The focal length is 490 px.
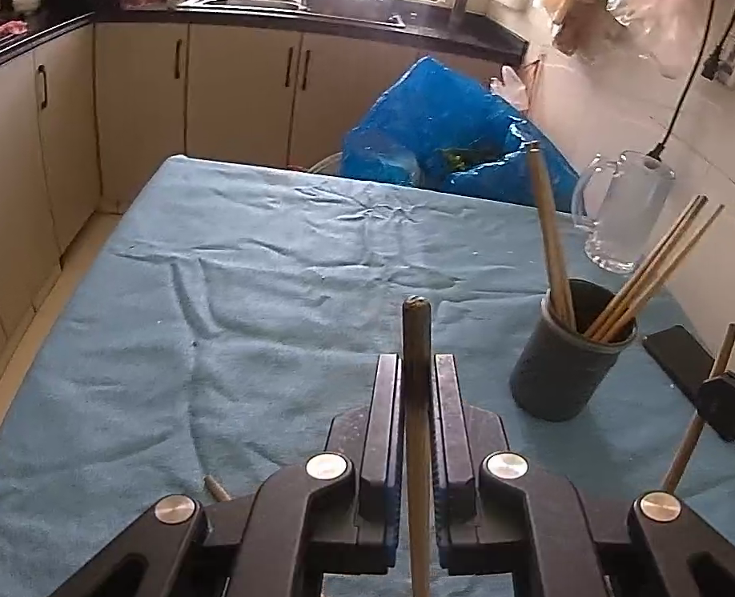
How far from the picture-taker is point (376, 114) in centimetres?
81.4

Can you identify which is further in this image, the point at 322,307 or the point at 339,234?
the point at 339,234

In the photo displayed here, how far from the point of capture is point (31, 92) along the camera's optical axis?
1020 mm

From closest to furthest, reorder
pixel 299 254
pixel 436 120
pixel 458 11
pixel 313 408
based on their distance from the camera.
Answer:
pixel 313 408, pixel 299 254, pixel 436 120, pixel 458 11

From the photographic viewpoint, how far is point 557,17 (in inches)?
37.17

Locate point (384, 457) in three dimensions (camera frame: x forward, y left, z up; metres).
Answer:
(0.087, -0.003, -0.029)

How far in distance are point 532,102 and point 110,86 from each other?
1.386 m

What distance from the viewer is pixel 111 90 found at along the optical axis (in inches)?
55.36

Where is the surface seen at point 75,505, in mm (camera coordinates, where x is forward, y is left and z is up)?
(266, 196, -142)

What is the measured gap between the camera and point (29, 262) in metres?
1.205

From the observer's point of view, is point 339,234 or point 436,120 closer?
point 339,234

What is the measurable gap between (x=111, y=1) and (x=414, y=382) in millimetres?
1788

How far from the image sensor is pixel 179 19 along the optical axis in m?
1.278

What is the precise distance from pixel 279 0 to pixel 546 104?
3.473 ft

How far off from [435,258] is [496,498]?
19.45 inches

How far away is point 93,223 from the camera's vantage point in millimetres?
1664

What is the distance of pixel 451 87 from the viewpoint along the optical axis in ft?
2.763

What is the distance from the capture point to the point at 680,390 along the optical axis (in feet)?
1.442

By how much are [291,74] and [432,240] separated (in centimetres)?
109.3

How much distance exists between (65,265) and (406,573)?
5.337 feet

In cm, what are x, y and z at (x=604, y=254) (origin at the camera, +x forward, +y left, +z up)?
(60.5, -31.7, 5.4)

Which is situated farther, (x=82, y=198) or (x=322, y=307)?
(x=82, y=198)

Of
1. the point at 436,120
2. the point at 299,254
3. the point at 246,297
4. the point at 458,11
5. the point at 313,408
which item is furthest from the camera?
the point at 458,11
